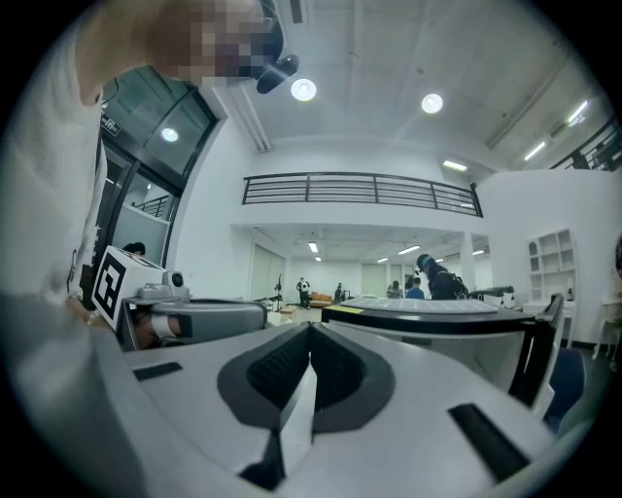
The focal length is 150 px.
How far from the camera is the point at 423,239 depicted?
378.3cm

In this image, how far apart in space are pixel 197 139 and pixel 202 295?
3.069 metres

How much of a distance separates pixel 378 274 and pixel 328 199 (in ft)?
17.273

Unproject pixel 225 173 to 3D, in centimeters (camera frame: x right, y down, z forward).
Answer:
(-191.8, -168.4, 267.3)

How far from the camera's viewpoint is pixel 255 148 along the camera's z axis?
11.910 ft

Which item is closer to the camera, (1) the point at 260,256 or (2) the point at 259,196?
(2) the point at 259,196

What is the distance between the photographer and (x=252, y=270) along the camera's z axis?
13.792ft

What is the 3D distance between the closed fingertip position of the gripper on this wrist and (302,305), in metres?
7.684

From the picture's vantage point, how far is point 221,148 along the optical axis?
2.372 metres

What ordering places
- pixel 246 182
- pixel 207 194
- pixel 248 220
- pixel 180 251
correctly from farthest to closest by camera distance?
pixel 246 182 > pixel 248 220 > pixel 207 194 > pixel 180 251

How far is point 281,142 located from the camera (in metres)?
3.610

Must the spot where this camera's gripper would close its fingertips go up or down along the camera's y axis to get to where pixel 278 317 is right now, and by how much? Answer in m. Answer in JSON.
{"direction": "down", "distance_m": 2.037}

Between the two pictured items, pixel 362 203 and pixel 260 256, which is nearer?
pixel 362 203

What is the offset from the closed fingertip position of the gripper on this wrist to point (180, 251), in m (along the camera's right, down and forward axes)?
(-2.087, -0.047, 1.703)

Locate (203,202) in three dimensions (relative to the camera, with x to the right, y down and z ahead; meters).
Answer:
(-2.010, -0.878, 2.211)

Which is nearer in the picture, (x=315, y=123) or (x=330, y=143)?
(x=315, y=123)

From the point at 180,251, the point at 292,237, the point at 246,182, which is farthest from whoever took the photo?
the point at 292,237

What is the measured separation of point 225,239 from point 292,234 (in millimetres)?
2042

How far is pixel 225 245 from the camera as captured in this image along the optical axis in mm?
2960

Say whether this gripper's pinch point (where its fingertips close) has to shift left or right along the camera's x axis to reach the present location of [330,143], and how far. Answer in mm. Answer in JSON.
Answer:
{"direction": "right", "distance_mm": 473}

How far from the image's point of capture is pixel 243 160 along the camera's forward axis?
319.2 cm

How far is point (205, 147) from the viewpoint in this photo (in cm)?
211.7

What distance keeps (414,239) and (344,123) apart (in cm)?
381.3

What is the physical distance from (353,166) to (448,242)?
3.818 m

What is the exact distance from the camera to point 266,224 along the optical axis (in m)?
2.990

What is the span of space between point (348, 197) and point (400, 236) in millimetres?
1949

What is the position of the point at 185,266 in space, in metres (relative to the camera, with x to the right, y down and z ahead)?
(-2.092, 0.259, 1.906)
